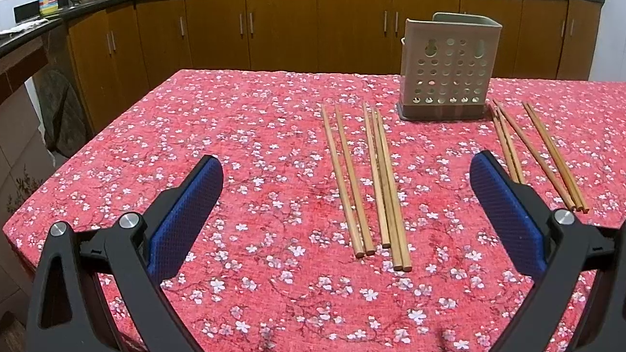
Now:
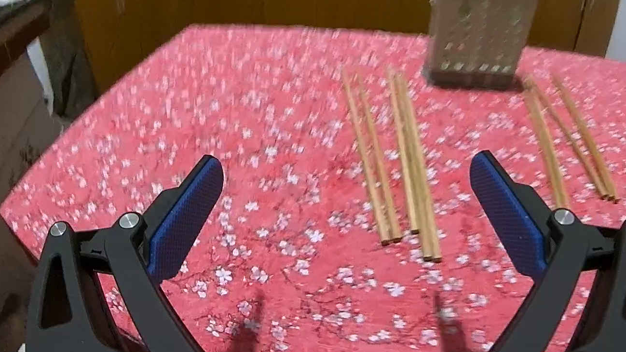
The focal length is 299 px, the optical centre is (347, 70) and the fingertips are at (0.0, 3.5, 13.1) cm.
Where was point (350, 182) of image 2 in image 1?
[328, 206]
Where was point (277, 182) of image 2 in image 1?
[263, 207]
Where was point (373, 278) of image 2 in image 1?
[349, 285]
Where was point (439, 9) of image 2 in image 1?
[409, 49]
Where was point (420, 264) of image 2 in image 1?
[392, 273]
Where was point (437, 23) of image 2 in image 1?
[408, 62]
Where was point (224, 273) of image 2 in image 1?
[218, 283]
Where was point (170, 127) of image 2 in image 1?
[166, 160]
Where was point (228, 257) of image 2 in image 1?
[221, 270]
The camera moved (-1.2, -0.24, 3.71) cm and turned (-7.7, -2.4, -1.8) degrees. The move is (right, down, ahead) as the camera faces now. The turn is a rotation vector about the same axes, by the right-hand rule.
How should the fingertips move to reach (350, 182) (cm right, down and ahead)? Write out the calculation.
Same point in image 1: (328, 206)
Lens distortion: too large to triangulate
Depth by eye: about 23.8 cm
Right of the camera: about 0.3 cm
Down from the camera: about 9.4 cm
Offset = (right, down, depth) - fingertips = (0.3, 9.4, 23.8) - (0.0, 3.5, 13.1) = (0.3, 5.9, 10.7) cm
Between the fingers? no
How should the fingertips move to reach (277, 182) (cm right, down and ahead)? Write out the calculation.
Same point in image 1: (263, 207)
Lens distortion: too large to triangulate
Depth by eye: about 23.3 cm
Right of the camera: about -5.9 cm
Down from the camera: about 9.4 cm
Offset = (right, down, depth) - fingertips = (-5.9, 9.4, 23.3) - (0.0, 3.5, 13.1) = (-5.9, 5.9, 10.2) cm
Between the fingers? no
